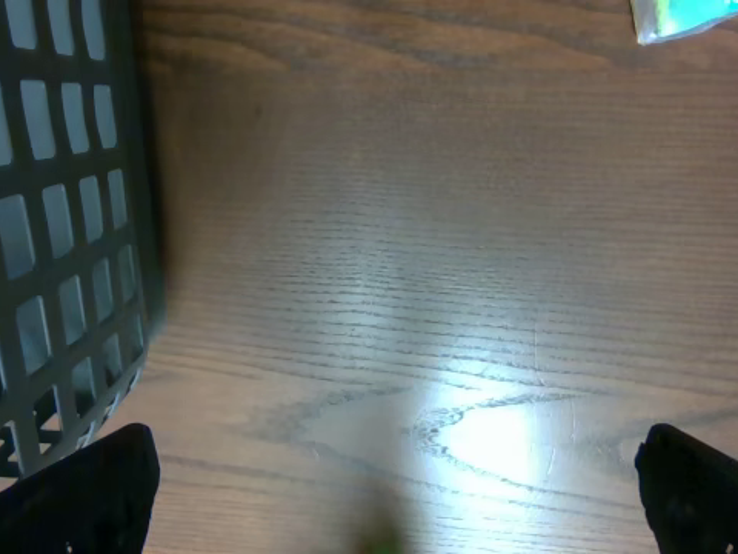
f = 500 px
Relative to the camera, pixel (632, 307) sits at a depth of 268 mm.
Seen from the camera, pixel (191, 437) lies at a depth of 336 mm.
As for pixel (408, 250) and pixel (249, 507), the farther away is pixel (249, 507).
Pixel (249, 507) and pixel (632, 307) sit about 281 mm from each other.
